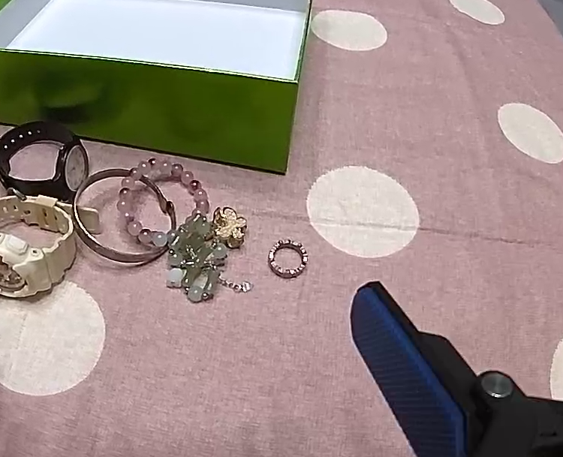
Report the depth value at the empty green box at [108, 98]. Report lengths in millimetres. 258 millimetres
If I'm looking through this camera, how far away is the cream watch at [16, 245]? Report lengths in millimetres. 201 millimetres
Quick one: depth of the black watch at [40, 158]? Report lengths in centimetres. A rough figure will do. 28 centimetres
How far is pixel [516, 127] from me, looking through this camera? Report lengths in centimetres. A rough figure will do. 35 centimetres
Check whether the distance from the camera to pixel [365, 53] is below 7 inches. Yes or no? No
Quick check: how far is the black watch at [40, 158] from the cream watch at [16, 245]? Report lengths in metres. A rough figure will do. 0.10 metres
